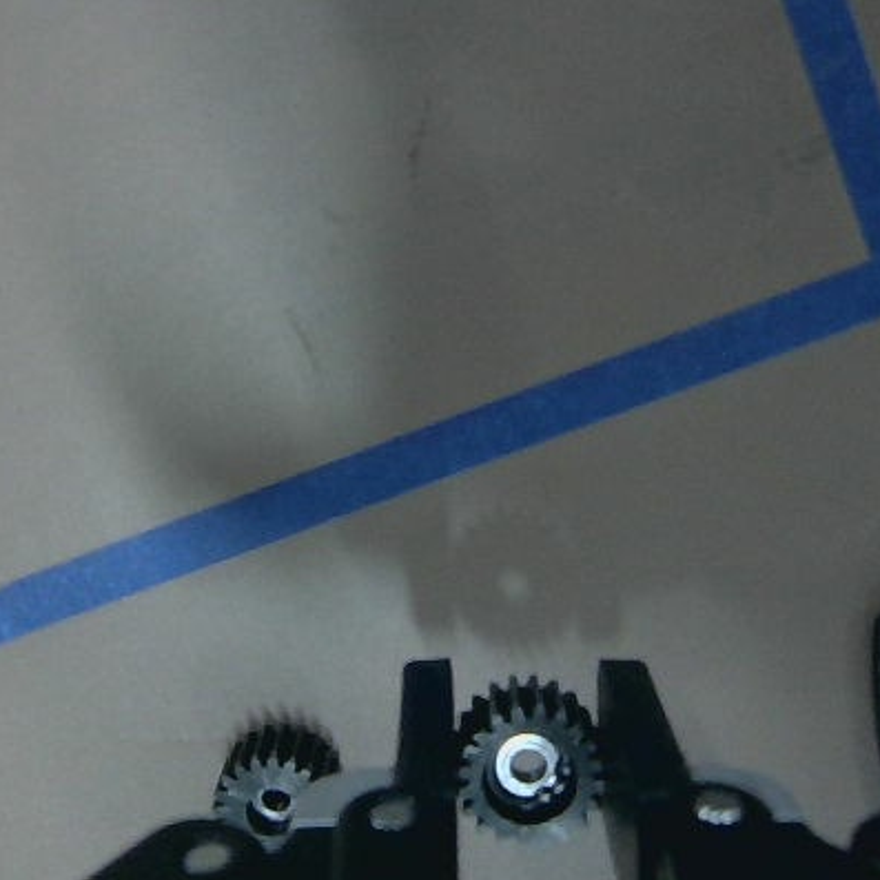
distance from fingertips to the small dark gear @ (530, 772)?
2.1 centimeters, roughly.

